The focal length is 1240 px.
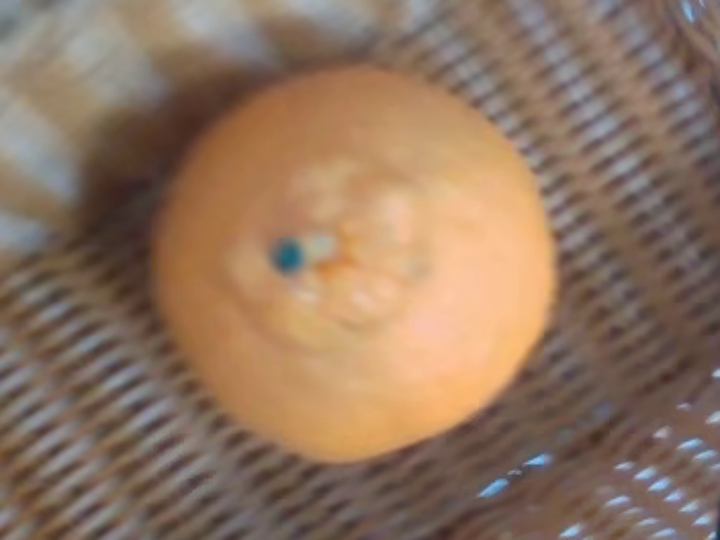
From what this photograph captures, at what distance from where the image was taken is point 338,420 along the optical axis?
26.2 centimetres

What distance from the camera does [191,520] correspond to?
0.32m

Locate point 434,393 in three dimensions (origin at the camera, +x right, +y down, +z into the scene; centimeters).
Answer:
(1.6, 2.6, 26.2)

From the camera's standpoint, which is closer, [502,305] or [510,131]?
[502,305]

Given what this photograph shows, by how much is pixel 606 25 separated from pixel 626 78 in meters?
0.01

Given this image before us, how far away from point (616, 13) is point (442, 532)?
14.2 centimetres

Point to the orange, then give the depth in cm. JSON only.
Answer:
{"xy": [348, 258], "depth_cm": 24.9}

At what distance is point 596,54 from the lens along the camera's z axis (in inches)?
12.80

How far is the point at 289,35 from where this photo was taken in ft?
0.95

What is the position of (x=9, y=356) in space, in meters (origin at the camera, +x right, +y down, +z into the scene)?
(-0.089, 0.022, 0.312)

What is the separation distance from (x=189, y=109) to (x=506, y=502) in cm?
12.9

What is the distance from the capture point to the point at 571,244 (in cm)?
32.7

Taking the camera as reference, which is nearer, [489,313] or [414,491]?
[489,313]

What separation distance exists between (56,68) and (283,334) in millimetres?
70

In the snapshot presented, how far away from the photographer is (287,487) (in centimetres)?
32.2

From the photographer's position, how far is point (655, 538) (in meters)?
0.30

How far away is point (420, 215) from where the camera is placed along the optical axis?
9.88 inches
